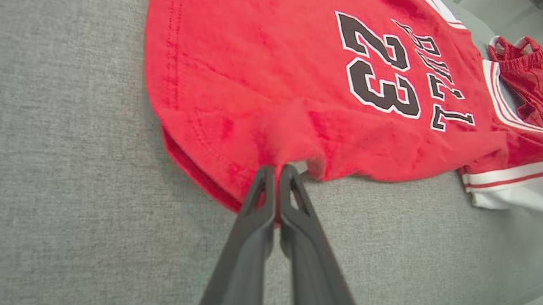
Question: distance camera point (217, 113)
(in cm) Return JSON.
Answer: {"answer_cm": 15}

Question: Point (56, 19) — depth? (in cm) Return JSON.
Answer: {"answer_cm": 13}

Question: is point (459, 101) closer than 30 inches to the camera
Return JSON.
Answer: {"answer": true}

